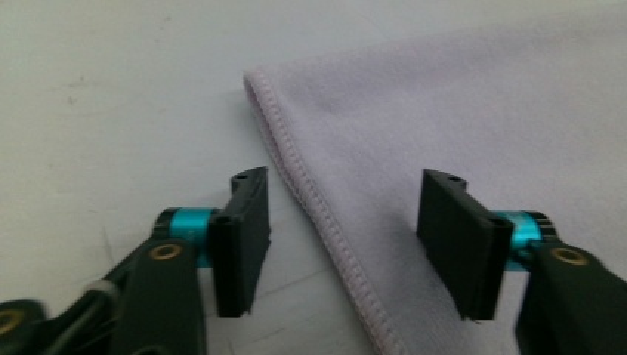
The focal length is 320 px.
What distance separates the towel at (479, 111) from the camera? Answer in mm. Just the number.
147
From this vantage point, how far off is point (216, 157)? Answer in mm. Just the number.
120
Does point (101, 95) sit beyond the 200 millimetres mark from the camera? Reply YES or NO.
NO.
